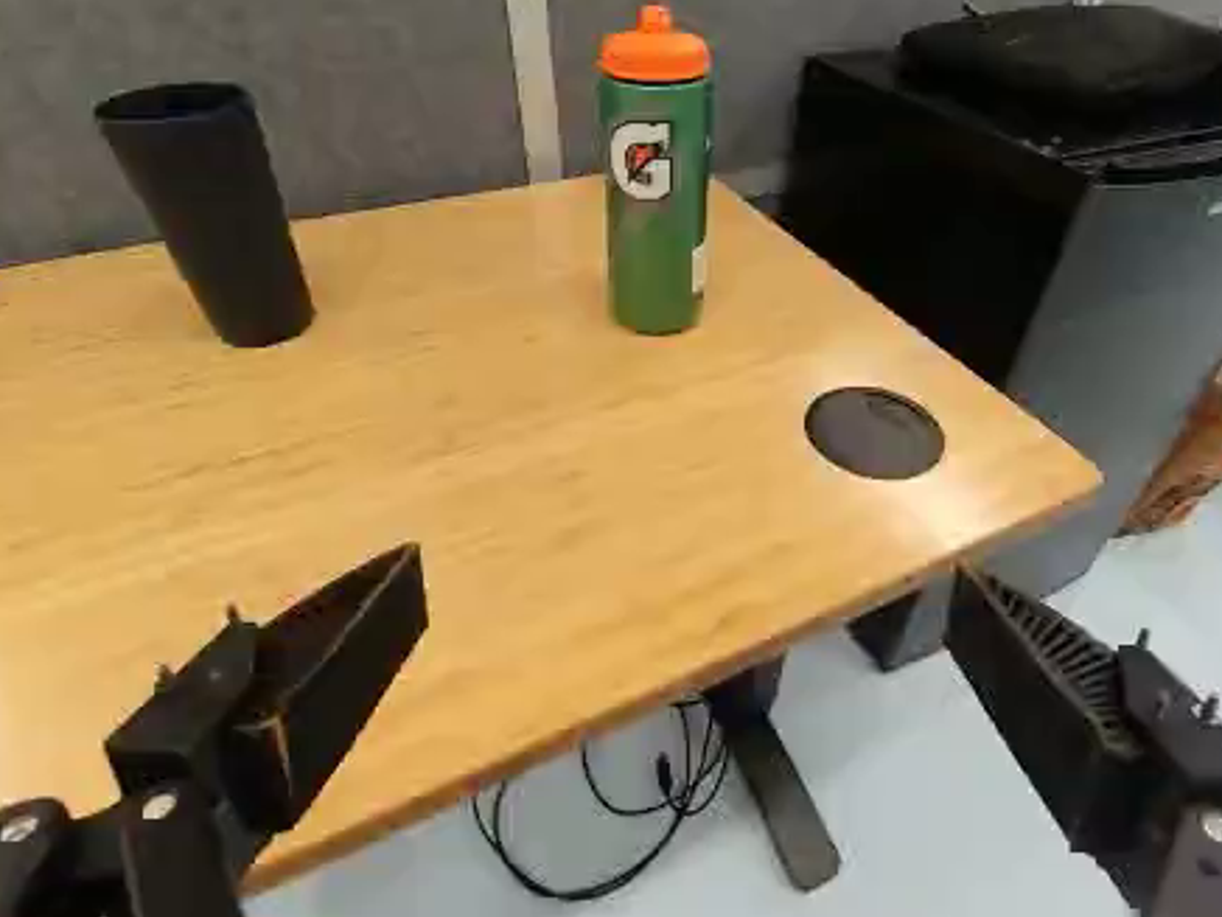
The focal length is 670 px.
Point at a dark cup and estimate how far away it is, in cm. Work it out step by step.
Location: (189, 141)
Edges: (164, 238), (274, 176)
Size in pixels = sqrt((274 - 164)**2 + (238 - 176)**2) = 126 px
Actual size ~ 8.1 cm
Depth = focal length * actual size / size in pixels = 670 * 8.1 / 126 = 43.1 cm
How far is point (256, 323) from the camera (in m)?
0.491
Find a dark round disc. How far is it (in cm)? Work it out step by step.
Location: (873, 433)
Edges: (808, 433), (940, 433)
Size in pixels = 940 - 808 = 132 px
Actual size ~ 8.9 cm
Depth = focal length * actual size / size in pixels = 670 * 8.9 / 132 = 45.2 cm
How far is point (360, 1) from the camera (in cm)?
61.8
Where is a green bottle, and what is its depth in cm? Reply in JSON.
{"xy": [654, 96], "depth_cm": 41.5}
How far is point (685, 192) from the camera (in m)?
0.459
